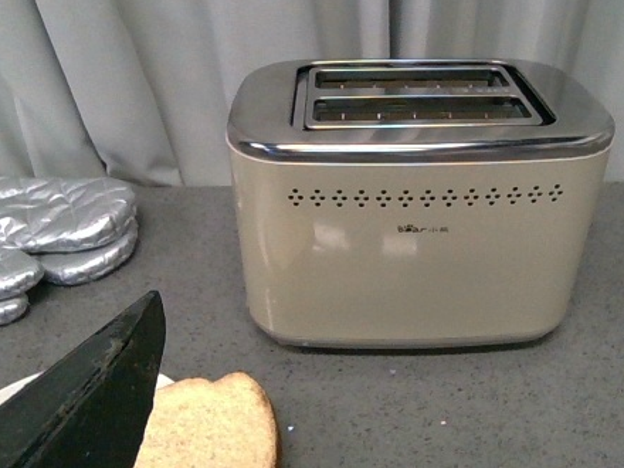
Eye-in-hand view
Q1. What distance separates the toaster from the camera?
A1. 344mm

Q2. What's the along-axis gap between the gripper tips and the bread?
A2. 124mm

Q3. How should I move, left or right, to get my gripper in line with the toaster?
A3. right

